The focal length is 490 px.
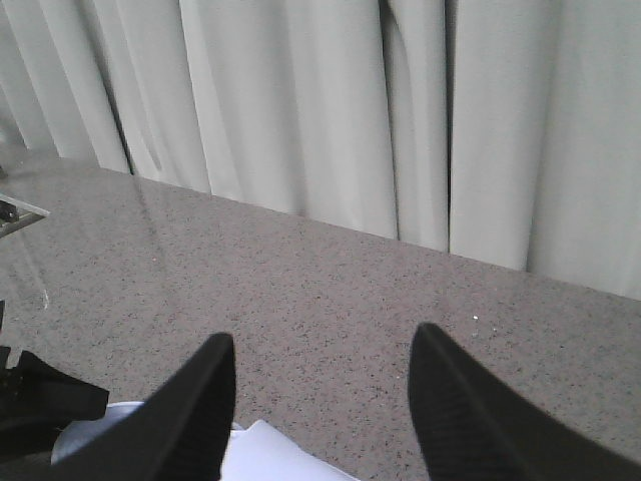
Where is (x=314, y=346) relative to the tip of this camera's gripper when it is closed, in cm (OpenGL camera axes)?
(-1.1, -9.0, -39.6)

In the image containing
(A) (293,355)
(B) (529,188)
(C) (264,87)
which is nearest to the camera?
(A) (293,355)

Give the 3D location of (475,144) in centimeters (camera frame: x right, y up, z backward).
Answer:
(17.1, 9.7, -55.9)

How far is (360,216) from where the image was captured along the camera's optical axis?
70.8cm

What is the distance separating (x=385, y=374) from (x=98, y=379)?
28.8cm

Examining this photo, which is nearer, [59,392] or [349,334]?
[59,392]

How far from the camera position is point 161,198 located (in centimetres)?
87.8

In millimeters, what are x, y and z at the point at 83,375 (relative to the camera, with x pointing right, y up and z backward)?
(-246, -148, -506)

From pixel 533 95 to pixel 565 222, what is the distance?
0.154m

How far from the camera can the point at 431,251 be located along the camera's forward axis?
65.3 cm

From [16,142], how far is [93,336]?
0.901m

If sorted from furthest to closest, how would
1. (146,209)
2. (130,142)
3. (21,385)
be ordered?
1. (130,142)
2. (146,209)
3. (21,385)

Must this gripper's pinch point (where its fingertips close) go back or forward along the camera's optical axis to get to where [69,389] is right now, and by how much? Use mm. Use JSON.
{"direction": "forward", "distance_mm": 252}

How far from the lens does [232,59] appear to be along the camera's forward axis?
2.273 ft

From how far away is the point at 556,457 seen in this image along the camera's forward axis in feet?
0.209

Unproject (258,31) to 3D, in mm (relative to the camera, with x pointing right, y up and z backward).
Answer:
(-88, 266, -662)

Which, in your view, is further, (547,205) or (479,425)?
(547,205)

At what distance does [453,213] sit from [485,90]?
158 millimetres

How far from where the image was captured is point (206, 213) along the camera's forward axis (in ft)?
2.655

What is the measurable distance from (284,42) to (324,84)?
3.42 inches

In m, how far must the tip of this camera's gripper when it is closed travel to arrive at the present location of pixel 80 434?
0.350

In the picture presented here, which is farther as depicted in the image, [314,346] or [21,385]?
[314,346]

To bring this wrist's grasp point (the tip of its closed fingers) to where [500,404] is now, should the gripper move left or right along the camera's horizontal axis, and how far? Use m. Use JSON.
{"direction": "right", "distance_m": 0.027}

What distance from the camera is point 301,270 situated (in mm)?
642

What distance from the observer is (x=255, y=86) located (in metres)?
0.701

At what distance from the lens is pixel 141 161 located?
968 millimetres

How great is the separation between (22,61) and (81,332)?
0.757 meters
